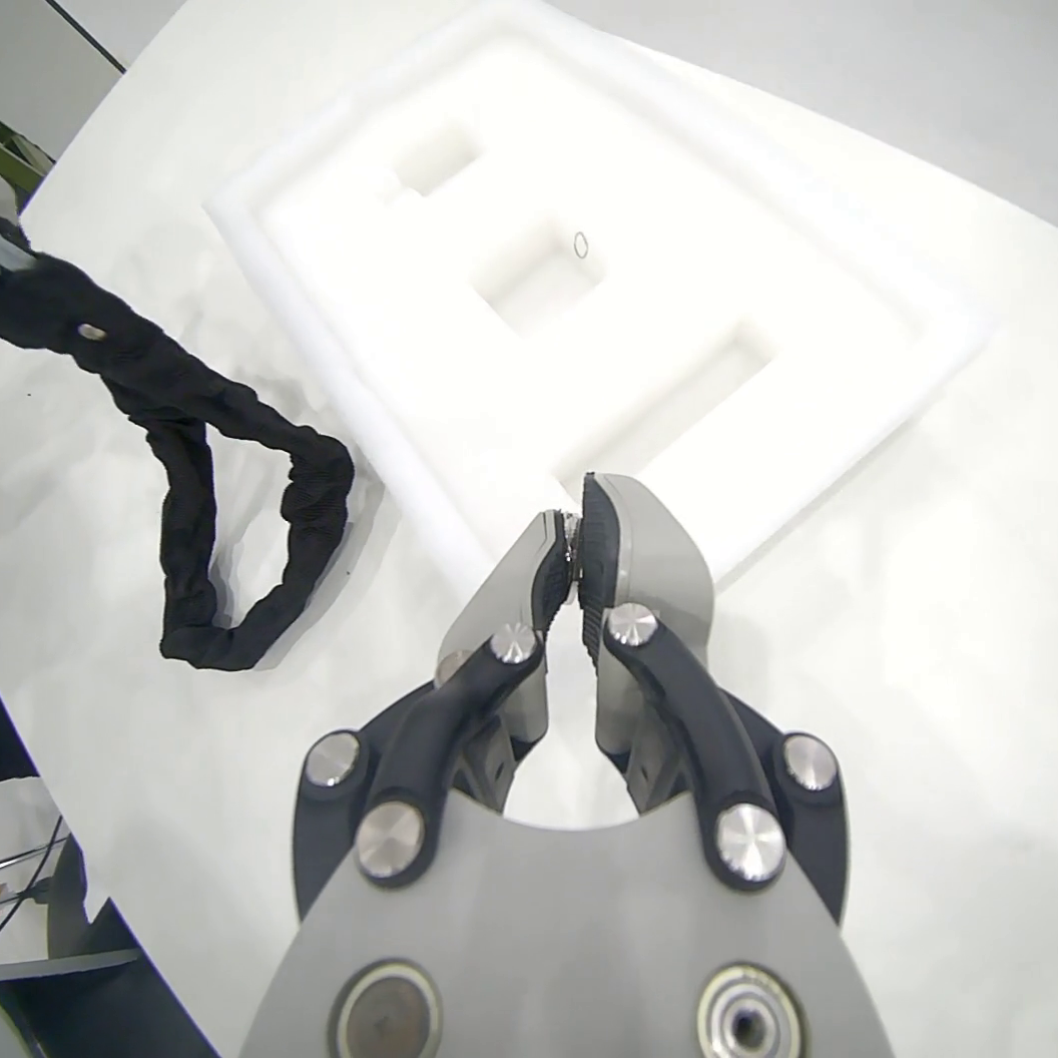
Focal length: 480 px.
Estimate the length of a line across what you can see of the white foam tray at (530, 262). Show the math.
Physical span ≈ 22.0 cm
Edges: (373, 464), (767, 140)
Span in the image = √((767 − 373)² + (464 − 140)²) = 510 px
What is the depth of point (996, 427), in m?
0.192
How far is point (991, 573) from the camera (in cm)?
18.6
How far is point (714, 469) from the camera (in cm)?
18.2
